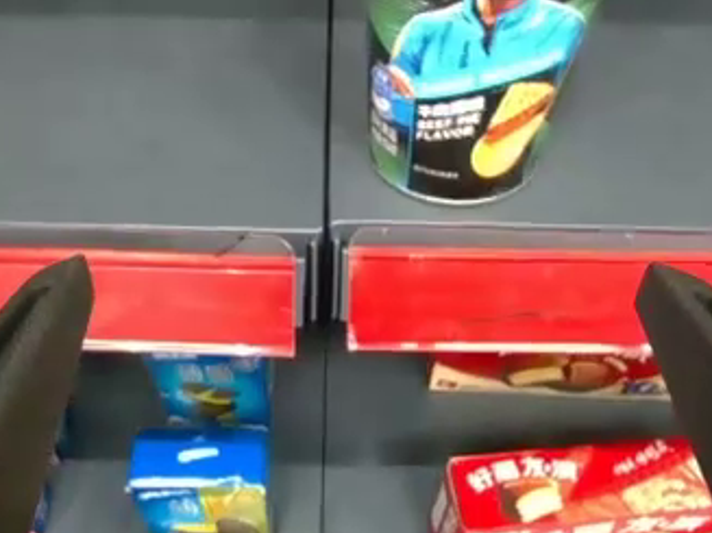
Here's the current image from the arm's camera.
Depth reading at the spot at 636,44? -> 32.8 centimeters
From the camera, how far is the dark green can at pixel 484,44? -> 21.7 centimeters
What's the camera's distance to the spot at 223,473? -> 48.1 centimeters
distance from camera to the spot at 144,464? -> 48.7 centimeters
